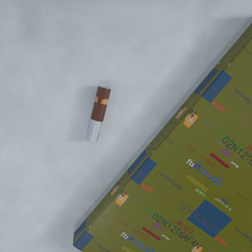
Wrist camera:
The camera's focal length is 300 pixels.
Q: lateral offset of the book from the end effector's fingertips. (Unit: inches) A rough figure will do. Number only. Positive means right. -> 3
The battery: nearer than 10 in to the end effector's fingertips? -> yes
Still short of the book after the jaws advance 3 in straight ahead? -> yes
